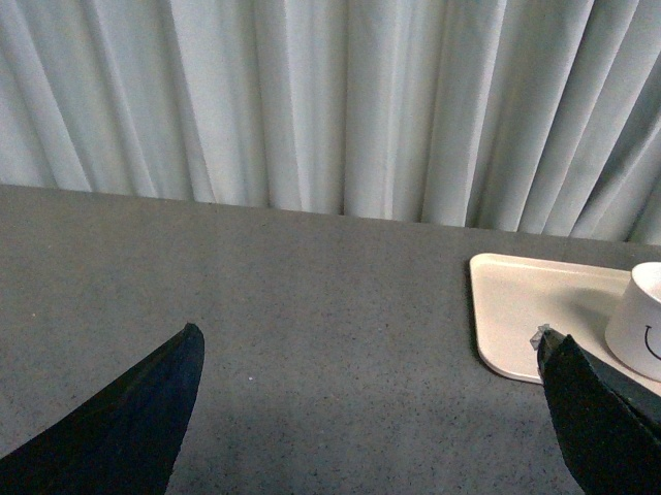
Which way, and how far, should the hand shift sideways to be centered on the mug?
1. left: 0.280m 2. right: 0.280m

2

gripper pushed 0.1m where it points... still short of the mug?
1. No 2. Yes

2

